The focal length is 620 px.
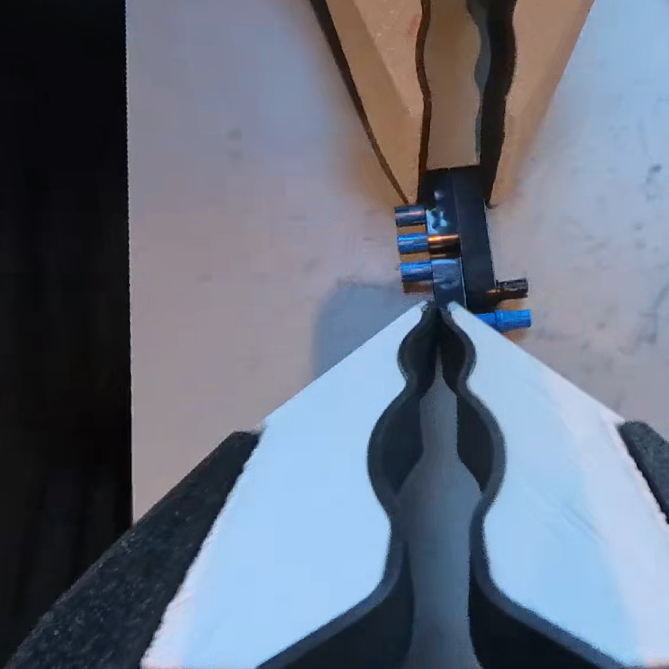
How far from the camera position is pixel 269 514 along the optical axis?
8.3 centimetres

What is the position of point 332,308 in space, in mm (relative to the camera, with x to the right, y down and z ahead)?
(1, -6, 167)

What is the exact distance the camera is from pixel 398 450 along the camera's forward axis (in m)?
0.10

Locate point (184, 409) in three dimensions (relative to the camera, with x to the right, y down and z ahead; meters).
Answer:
(-0.036, 0.020, 0.166)

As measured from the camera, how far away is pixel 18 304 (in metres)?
0.28

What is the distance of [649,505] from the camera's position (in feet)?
0.25

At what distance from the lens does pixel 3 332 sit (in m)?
0.27

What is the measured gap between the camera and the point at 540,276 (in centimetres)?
15.8

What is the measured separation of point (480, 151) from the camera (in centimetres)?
16.1

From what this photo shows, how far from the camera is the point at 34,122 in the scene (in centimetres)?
32.0

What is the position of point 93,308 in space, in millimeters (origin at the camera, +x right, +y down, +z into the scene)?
(-98, -9, 288)

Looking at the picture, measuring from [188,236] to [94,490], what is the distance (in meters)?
0.13

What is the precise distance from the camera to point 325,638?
2.57 inches
